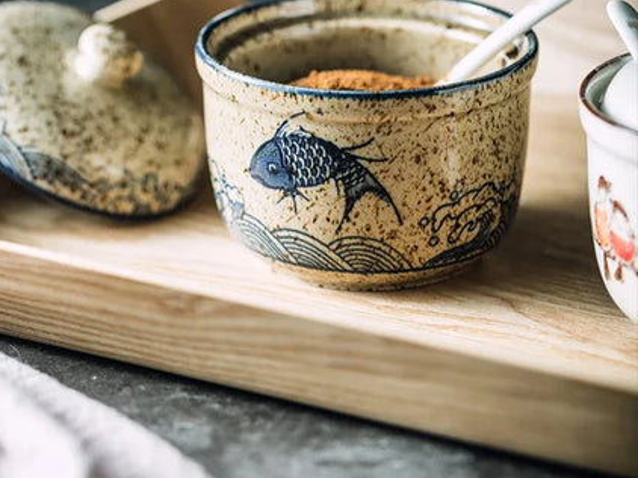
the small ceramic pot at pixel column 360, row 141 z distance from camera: 54.3 centimetres.
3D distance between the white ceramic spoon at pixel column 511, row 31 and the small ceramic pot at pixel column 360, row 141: 6.3 centimetres.
